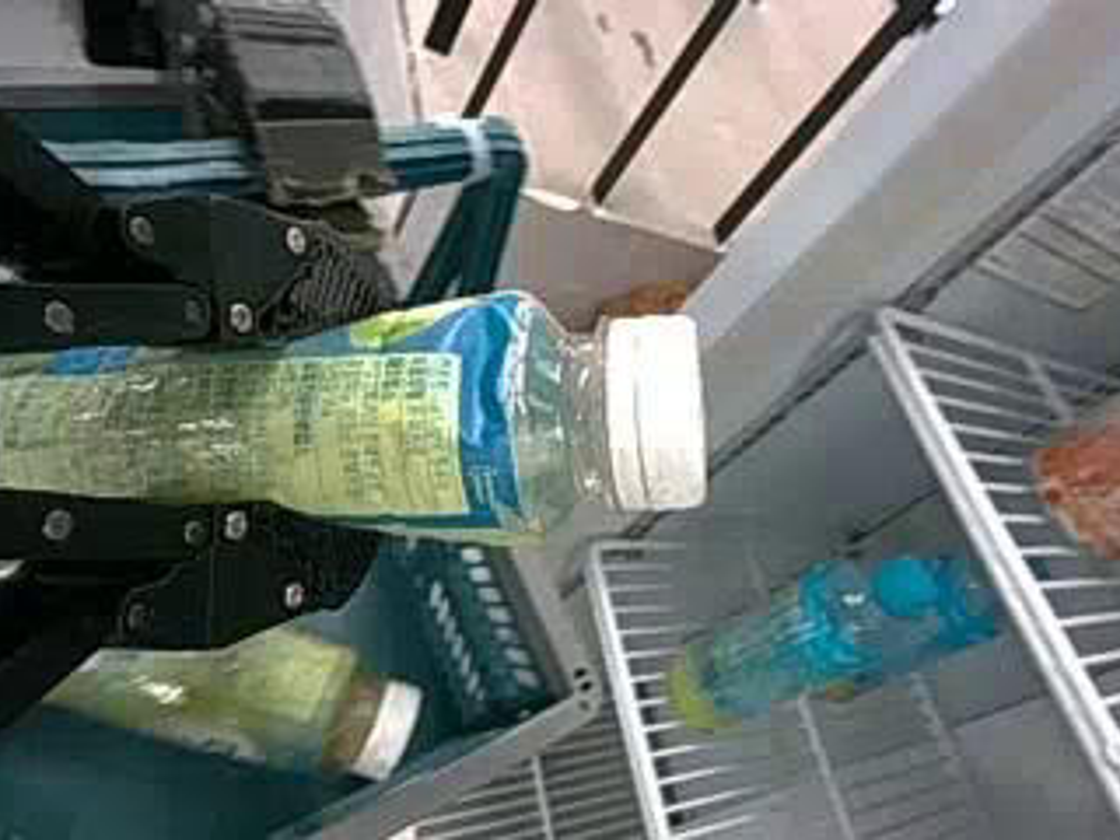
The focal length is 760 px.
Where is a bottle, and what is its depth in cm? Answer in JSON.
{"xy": [859, 621], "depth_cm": 43.6}
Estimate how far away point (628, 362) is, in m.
0.147
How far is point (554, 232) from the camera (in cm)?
134.1
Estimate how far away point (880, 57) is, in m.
1.236
